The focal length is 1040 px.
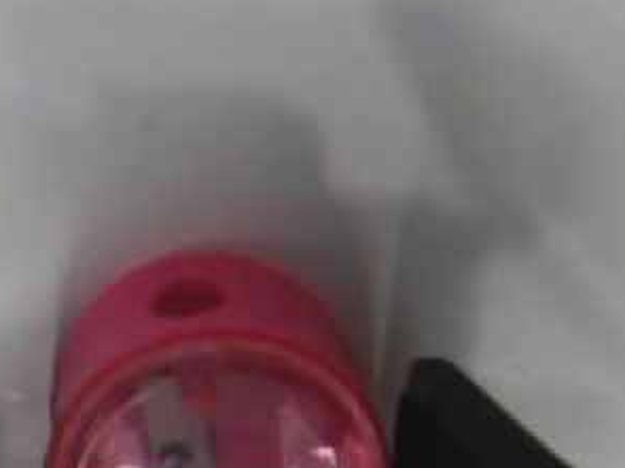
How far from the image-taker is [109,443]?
100mm

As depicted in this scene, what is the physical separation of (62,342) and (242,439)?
0.089 ft

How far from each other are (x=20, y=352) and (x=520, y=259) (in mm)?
58

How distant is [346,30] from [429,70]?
0.40 inches

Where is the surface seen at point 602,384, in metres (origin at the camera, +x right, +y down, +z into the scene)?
(0.034, 0.018, 0.131)

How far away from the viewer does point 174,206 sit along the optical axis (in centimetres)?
11.2

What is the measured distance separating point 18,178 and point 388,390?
50 millimetres

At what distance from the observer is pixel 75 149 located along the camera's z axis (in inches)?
4.21

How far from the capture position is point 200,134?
0.109 meters

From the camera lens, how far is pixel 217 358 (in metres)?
0.099

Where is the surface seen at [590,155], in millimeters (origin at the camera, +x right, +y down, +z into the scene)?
(30, -9, 118)

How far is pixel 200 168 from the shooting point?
110 millimetres

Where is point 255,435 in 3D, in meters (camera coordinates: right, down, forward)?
(-0.006, 0.019, 0.101)

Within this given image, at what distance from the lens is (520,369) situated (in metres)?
0.128

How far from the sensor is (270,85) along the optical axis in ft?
0.354

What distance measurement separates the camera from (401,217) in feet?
0.385

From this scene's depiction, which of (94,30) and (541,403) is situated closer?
(94,30)

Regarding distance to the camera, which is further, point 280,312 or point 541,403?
point 541,403

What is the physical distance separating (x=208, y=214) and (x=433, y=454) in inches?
1.32
